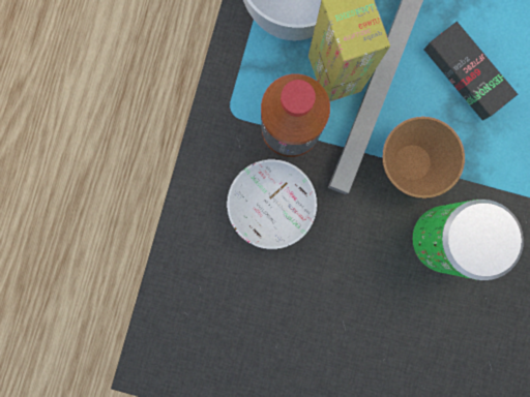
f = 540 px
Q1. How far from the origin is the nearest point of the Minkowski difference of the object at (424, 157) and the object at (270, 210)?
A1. roughly 7.7 cm

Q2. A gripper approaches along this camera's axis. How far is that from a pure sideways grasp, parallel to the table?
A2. roughly 86°

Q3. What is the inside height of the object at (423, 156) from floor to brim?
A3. roughly 4.2 cm

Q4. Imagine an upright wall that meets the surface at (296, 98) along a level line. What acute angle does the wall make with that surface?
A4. roughly 90°

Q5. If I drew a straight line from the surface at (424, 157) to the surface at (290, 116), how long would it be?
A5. roughly 19.6 cm

